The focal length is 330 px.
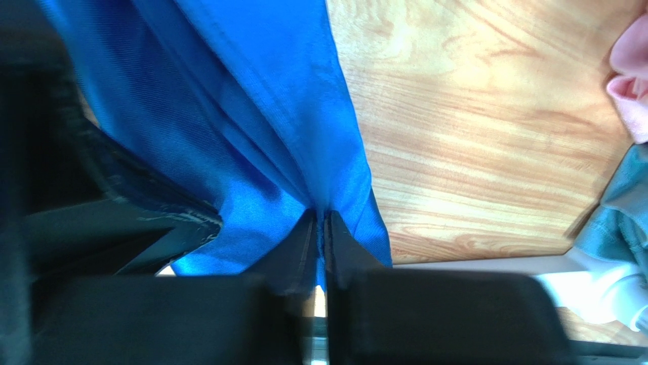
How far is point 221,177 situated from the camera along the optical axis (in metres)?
0.154

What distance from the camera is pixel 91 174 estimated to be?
6.5 centimetres

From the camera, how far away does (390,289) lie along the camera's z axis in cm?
3.3

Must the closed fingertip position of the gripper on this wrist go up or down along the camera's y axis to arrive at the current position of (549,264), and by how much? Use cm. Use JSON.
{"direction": "down", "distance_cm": 4.0}

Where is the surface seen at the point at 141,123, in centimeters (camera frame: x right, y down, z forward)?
(-7.5, -2.4, 13.6)

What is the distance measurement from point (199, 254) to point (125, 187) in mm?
96

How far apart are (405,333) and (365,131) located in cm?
13.9

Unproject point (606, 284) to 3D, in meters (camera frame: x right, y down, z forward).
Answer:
(0.188, 0.068, 0.212)

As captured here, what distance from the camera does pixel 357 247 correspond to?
99 mm

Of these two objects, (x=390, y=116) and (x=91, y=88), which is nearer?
(x=91, y=88)

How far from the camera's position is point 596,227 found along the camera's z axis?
214 mm

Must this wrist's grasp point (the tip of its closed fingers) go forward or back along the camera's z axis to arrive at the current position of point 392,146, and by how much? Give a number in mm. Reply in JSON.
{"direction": "forward", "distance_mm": 20}

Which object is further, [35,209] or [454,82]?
[454,82]

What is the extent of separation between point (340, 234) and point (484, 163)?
118 mm

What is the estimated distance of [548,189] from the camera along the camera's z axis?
20.5cm

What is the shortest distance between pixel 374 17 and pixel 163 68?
0.092 meters

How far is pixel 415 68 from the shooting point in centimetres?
15.4

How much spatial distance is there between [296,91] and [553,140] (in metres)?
0.154

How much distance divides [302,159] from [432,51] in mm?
79

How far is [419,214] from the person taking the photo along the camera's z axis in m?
0.193

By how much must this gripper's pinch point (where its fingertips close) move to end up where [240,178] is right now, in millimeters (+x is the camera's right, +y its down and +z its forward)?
(-37, -19, 7)

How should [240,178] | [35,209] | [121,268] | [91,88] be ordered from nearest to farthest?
[35,209] < [121,268] < [91,88] < [240,178]

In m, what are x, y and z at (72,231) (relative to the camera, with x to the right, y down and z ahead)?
(-0.061, 0.012, 0.079)

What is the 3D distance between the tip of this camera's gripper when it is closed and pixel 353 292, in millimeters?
114

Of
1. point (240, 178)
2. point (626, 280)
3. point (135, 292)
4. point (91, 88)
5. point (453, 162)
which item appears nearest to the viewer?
point (135, 292)

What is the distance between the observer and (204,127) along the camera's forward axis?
144mm

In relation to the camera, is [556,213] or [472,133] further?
[556,213]
